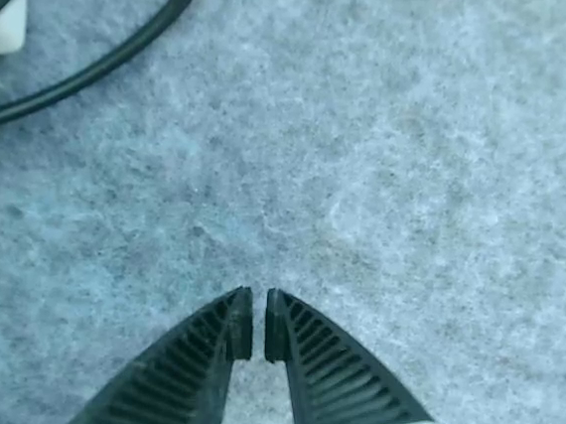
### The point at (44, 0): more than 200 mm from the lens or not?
No

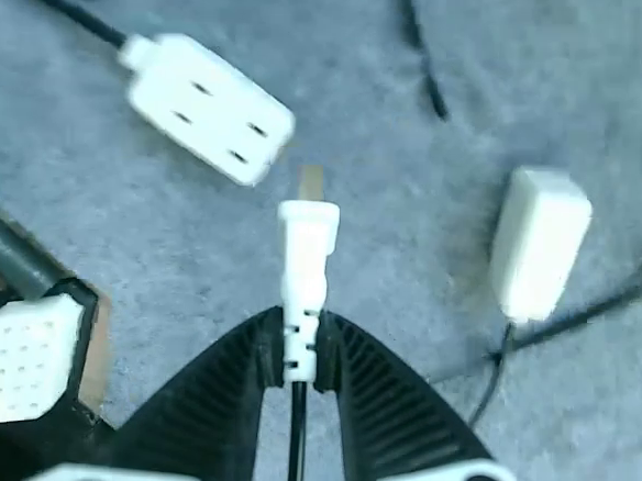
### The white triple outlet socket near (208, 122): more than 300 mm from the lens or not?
No

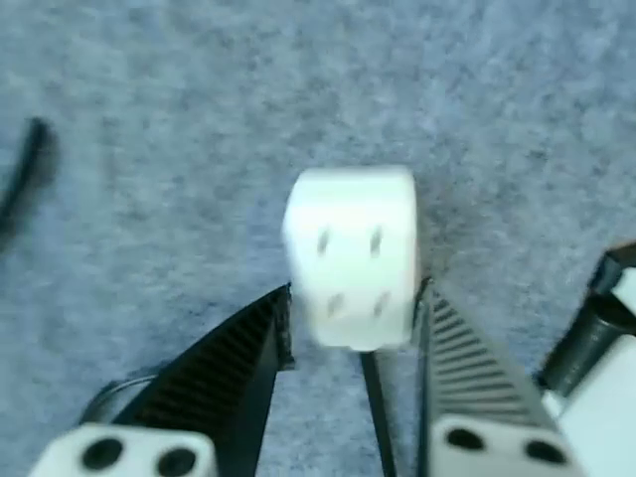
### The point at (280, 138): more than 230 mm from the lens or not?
No

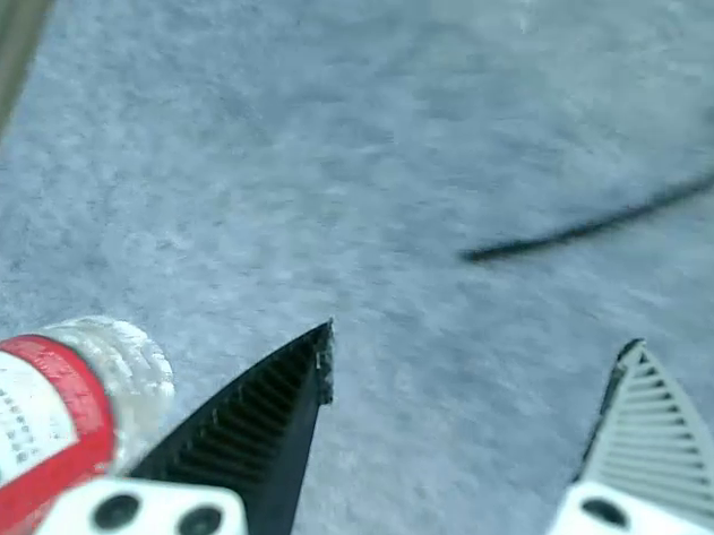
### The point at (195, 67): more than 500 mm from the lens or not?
No

